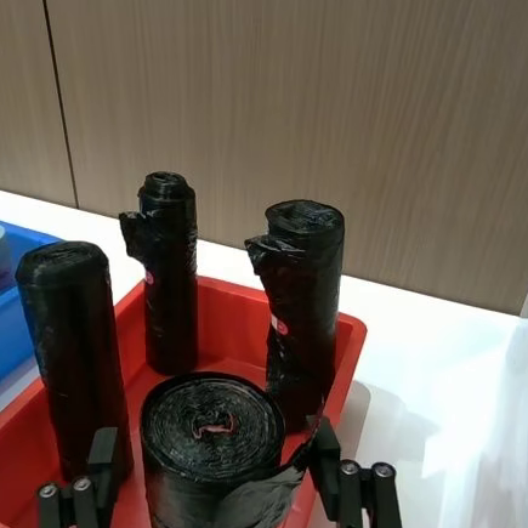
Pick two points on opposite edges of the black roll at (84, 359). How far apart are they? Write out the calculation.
Physical size ≈ 4.1 cm
Endpoints: (39, 365), (117, 355)
Apparent size = √((117 − 39)² + (365 − 355)²) = 79 px
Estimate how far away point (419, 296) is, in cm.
50.0
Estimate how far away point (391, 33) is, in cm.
40.0
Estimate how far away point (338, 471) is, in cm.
14.0
